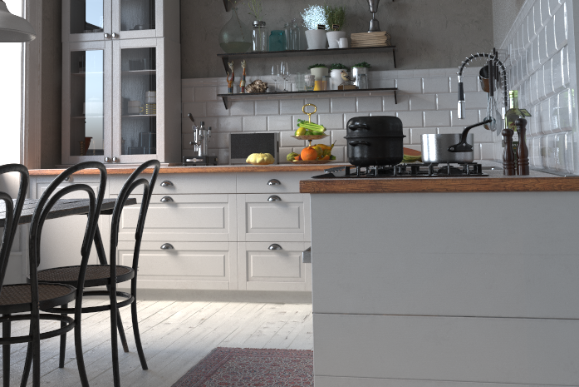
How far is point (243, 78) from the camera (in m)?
5.456
